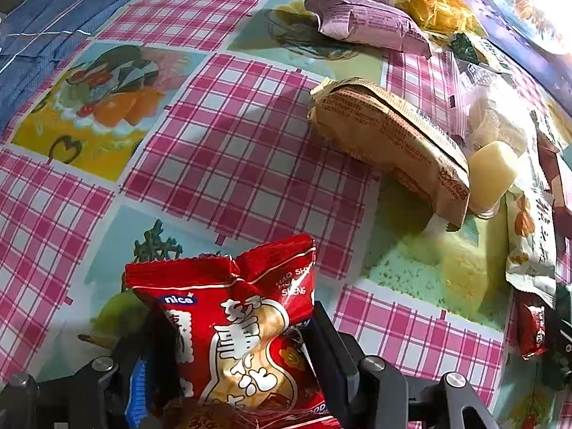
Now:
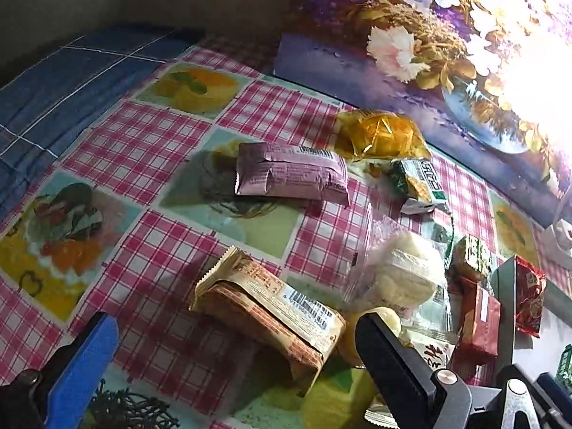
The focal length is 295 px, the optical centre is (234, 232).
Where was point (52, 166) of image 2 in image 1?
[86, 41]
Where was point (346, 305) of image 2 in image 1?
hidden
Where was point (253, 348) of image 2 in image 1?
[375, 184]
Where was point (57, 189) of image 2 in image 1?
[95, 56]
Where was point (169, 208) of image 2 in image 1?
[240, 51]
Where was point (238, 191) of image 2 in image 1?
[321, 29]
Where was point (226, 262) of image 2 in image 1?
[331, 83]
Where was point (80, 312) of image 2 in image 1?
[138, 164]
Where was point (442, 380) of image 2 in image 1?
on the gripper
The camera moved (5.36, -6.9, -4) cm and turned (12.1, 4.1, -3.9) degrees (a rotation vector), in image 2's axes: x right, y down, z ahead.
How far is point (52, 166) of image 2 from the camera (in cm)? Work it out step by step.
Match in image 1: (86, 41)
Lens distortion: too large to triangulate
Depth by eye ≈ 26.6 cm
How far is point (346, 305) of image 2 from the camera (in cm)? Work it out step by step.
Match in image 1: hidden, so can't triangulate
Depth by eye ≈ 21.2 cm
